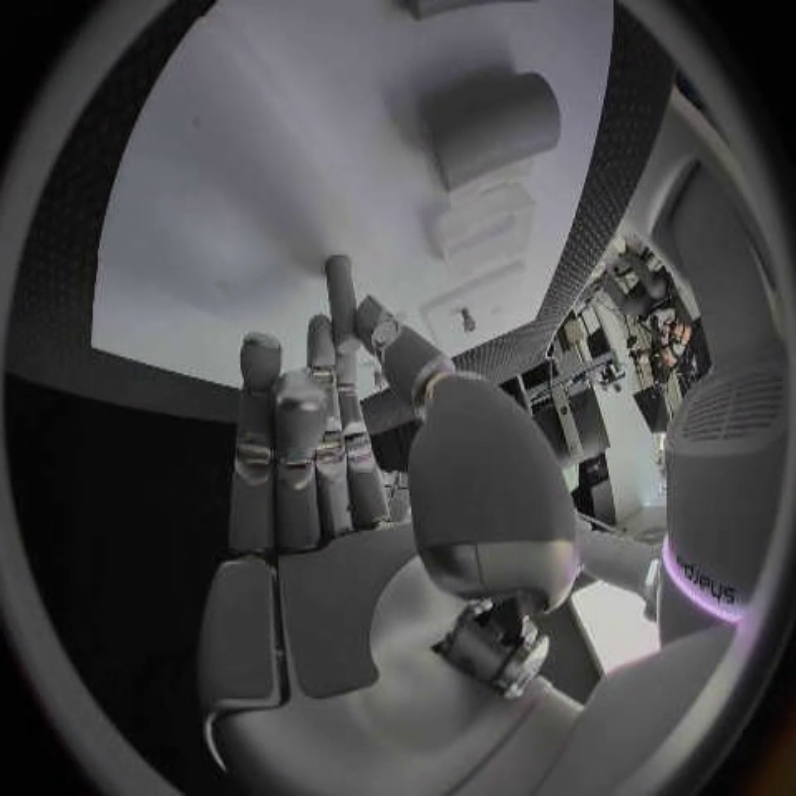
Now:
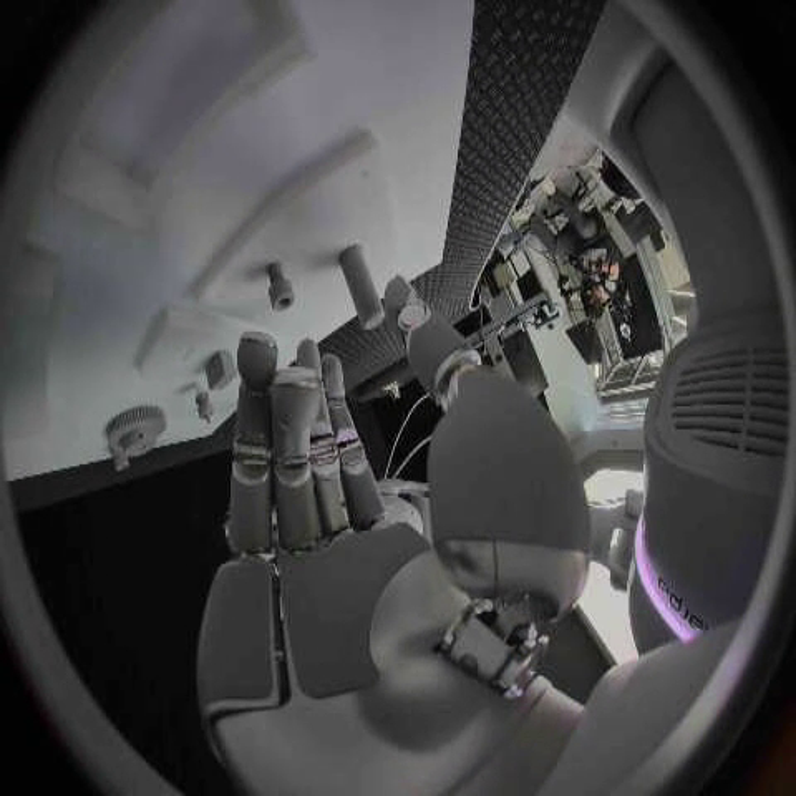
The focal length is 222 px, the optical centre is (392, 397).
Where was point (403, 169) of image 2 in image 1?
[534, 255]
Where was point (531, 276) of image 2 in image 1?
[600, 334]
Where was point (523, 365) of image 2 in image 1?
[587, 422]
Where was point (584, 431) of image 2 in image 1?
[643, 505]
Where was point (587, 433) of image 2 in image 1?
[646, 507]
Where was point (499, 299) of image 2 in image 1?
[569, 354]
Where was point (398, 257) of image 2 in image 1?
[514, 305]
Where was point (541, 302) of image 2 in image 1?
[608, 361]
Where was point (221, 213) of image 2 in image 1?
[454, 256]
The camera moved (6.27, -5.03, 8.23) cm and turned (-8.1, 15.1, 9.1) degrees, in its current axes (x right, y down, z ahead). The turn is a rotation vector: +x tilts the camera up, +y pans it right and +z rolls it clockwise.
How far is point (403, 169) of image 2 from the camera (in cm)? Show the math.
Same point in image 1: (534, 255)
Lens distortion: too large to triangulate
Depth by eye ≈ 9.7 cm
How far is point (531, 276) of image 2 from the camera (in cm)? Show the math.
Same point in image 1: (600, 334)
Lens distortion: too large to triangulate
Depth by eye ≈ 115.4 cm
